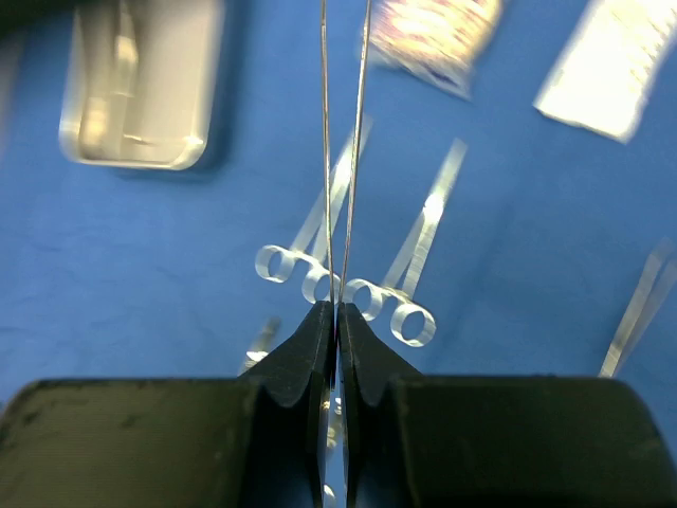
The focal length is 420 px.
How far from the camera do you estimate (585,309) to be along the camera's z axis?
27.9cm

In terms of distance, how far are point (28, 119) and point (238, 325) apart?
0.38m

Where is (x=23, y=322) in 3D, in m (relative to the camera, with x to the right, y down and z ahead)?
(-0.355, 0.079, 0.468)

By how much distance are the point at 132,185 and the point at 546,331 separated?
15.76 inches

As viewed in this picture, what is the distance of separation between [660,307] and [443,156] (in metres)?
0.17

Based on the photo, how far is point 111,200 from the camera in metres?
0.43

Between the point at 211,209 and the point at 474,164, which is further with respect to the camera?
the point at 211,209

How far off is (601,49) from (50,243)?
0.55 metres

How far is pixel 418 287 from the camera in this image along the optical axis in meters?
0.32

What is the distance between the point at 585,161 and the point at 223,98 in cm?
30.5

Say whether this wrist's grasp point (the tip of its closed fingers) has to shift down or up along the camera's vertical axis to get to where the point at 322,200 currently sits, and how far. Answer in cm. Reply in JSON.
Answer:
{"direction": "up", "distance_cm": 6.3}

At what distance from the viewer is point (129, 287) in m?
0.42

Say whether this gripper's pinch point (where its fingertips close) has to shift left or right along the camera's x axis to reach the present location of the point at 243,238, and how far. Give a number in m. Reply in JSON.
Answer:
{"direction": "left", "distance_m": 0.080}

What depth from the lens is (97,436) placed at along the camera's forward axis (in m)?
0.03

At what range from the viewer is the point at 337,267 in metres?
0.34

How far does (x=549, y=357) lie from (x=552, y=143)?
150 millimetres

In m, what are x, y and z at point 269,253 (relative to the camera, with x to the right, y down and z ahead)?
(-0.059, 0.001, 0.366)

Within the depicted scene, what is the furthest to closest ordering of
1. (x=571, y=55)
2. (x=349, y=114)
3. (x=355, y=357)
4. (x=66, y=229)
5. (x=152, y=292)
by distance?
1. (x=66, y=229)
2. (x=152, y=292)
3. (x=349, y=114)
4. (x=571, y=55)
5. (x=355, y=357)

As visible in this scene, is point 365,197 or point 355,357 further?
point 365,197

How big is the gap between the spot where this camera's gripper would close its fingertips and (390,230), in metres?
0.19

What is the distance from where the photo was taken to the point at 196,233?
0.39 metres

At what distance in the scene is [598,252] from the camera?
0.28 meters

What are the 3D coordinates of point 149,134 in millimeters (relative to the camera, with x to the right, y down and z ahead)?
(-191, -120, 422)

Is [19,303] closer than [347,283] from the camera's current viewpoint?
No

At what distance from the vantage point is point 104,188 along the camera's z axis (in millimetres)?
439

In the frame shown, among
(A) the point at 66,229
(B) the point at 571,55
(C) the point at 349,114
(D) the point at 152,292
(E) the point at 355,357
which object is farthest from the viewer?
(A) the point at 66,229

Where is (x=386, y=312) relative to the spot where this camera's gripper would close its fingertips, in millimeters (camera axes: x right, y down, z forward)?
(42, 28, 177)
